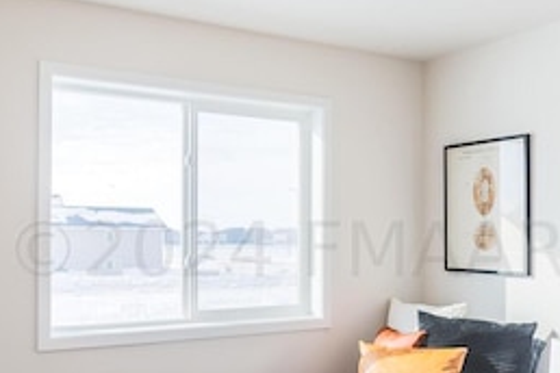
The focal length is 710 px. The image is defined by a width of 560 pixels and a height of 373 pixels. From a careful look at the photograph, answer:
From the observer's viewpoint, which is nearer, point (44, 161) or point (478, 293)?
point (44, 161)

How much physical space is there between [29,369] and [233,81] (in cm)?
180

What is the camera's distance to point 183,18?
3746 mm

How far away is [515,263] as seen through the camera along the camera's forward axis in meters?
3.87

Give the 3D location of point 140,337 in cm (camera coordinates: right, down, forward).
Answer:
(-69, 76, 349)

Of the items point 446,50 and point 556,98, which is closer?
point 556,98

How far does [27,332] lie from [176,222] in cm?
97

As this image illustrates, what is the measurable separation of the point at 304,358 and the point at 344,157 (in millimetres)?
1214

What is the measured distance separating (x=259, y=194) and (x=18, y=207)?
53.1 inches

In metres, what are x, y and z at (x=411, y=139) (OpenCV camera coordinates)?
(0.84, -0.28, 4.55)

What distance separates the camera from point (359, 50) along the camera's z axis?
14.3 ft

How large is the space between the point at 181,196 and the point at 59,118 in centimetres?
74

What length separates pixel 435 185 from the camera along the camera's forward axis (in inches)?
176

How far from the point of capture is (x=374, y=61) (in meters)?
4.44

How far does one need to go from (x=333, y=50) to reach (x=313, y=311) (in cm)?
154

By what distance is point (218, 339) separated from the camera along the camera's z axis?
3737 millimetres

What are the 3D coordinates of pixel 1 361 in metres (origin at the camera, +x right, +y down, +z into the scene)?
(-1.25, 0.79, 3.16)

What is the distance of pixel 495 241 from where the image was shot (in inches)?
158

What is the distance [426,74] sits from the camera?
4613 mm

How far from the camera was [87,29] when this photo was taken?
3.51m

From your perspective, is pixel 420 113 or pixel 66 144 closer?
pixel 66 144
